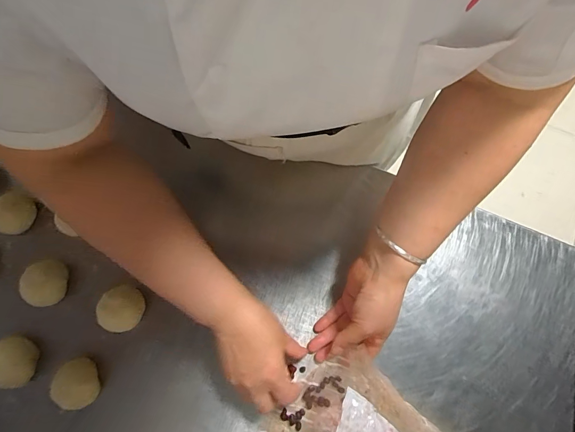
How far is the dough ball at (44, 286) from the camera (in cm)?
46.3
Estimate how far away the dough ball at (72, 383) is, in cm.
42.5
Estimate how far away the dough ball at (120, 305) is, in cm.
44.8
